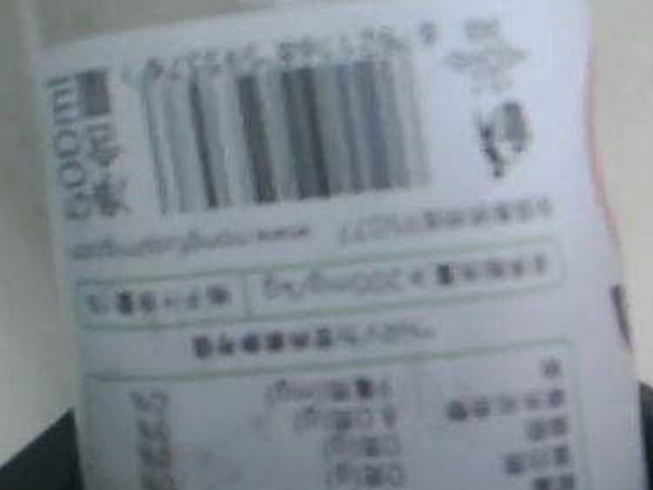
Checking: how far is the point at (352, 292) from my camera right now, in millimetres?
75
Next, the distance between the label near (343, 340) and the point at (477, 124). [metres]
0.022
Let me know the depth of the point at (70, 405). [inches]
6.0
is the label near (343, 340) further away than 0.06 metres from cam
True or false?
True
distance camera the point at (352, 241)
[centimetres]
7.5
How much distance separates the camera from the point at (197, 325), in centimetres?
7.8
